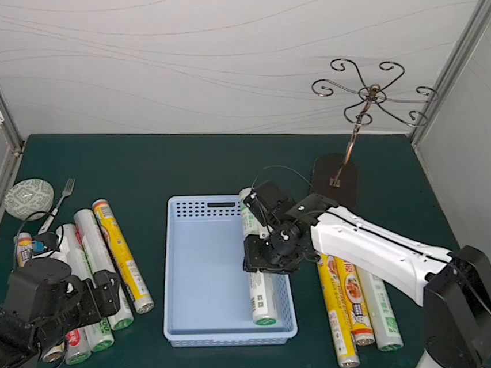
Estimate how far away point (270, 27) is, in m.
0.996
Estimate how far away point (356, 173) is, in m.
1.136
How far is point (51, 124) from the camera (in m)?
1.208
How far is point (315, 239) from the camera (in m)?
0.617
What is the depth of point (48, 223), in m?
1.036
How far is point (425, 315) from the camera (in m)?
0.484
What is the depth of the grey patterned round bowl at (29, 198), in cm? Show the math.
Edges: (8, 190), (50, 207)
Actual size ≈ 11.0 cm
Size in pixels = √((50 − 8)² + (207 − 190)²) = 45 px
Focal length ≈ 420 px
Distance = focal length × actual size / size in pixels = 420 × 11.0 / 45 = 102.7 cm
